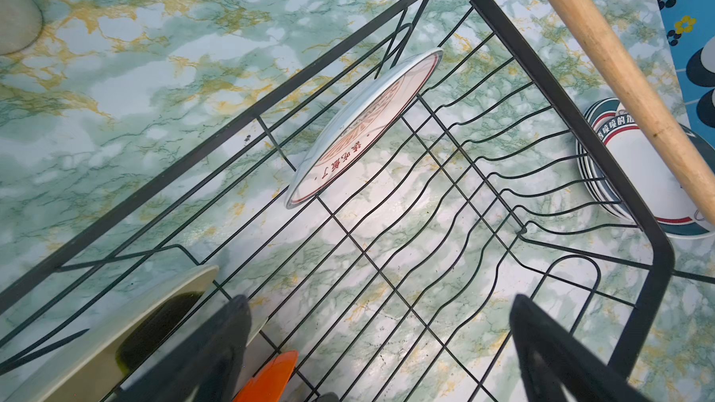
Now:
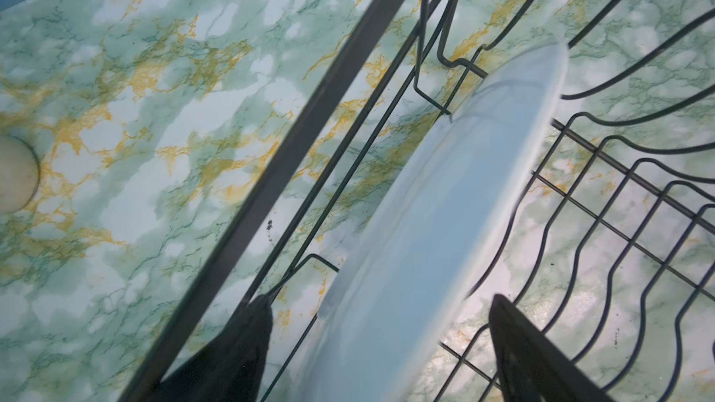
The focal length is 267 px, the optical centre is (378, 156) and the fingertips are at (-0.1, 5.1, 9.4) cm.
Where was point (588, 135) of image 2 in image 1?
[458, 142]
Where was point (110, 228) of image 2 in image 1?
[98, 100]
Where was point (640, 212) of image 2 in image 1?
[475, 184]
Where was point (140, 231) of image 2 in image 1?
[128, 111]
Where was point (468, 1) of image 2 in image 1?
[411, 50]
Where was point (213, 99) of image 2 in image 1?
[231, 39]
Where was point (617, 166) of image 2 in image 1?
[468, 161]
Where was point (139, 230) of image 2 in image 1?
[128, 110]
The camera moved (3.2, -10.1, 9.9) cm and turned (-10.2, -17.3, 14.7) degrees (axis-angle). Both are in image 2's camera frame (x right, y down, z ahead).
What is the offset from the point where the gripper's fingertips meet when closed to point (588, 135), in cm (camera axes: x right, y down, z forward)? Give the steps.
Match in image 1: (458, 142)
Lens distortion: small
Without the rotation = (458, 142) rotated by (10.2, 17.3, -14.7) degrees = (548, 52)
Shift in y = 52 − 135 = -83 px
Pixels from centre = 52 − 156 = -104 px
Depth = (focal length × move down − pixels from centre × move ahead) / shift = (267 × (-10.1) − (-104) × 9.9) / (-83) = (-2696.7 − (-1029.6)) / (-83) = -1667.1 / (-83) = 20.1 cm
Right of the camera ≈ 15.8 cm
Down from the camera ≈ -1.4 cm
Offset = (right, down, depth) − fingertips = (15.8, -1.4, 20.1) − (-0.1, 5.1, 9.4) = (15.9, -6.5, 10.7) cm
Would the fingertips close on that exact spot? no
